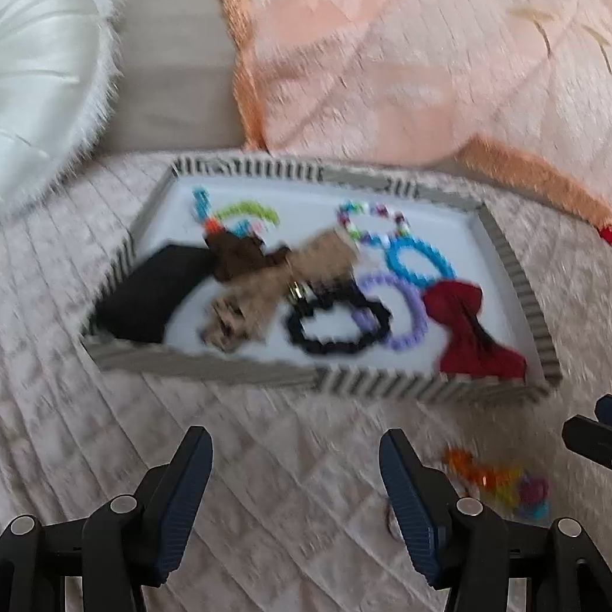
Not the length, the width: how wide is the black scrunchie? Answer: ~7.1 centimetres
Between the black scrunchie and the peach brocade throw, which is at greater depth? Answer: The peach brocade throw
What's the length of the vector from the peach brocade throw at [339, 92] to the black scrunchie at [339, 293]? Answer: ~29.9 centimetres
